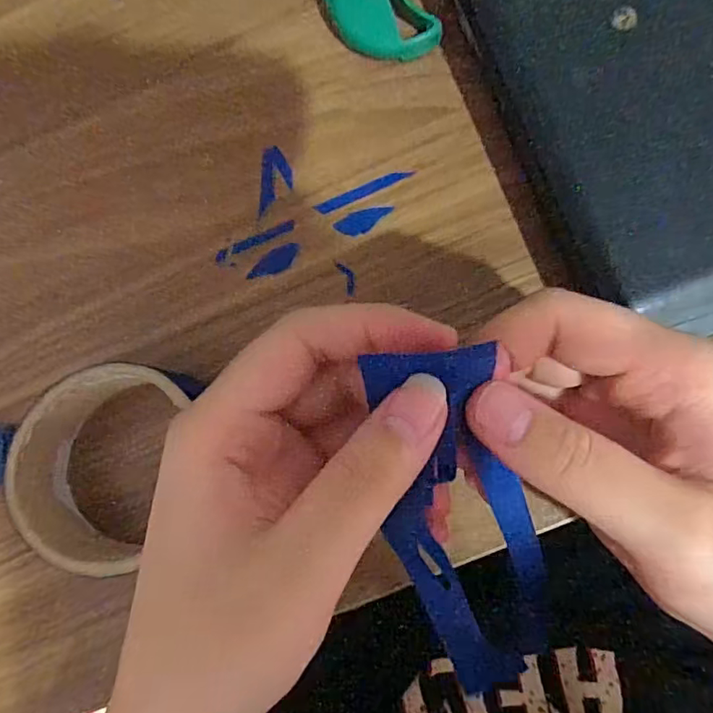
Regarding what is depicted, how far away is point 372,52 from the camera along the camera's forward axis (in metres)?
0.260

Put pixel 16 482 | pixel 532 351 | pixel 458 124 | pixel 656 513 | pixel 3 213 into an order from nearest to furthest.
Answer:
pixel 656 513, pixel 532 351, pixel 16 482, pixel 458 124, pixel 3 213

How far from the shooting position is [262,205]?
0.263m

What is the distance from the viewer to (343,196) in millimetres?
260

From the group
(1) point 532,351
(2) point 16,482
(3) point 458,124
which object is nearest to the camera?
(1) point 532,351

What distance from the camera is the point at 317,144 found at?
266 mm

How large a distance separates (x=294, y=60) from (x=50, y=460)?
0.218m

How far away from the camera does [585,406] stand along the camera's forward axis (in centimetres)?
17.7

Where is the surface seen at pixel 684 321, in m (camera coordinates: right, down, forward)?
(0.122, -0.013, 0.205)

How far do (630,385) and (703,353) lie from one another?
1.9 cm

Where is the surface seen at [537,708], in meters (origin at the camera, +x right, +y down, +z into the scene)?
(0.104, 0.201, 0.316)

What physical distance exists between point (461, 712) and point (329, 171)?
0.975ft

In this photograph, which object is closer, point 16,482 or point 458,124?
point 16,482

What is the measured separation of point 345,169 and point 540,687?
0.310 m

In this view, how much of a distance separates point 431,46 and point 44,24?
20.3 centimetres

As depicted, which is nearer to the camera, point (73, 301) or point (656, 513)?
point (656, 513)

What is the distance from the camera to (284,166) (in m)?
0.264

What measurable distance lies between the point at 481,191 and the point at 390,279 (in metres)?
0.056

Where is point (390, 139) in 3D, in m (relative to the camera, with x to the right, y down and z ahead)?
(0.016, -0.103, 0.262)

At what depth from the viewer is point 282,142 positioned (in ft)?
0.878

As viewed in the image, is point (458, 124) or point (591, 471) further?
point (458, 124)

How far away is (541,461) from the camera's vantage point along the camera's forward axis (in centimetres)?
13.2

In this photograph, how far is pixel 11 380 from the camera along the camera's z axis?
27.3 centimetres
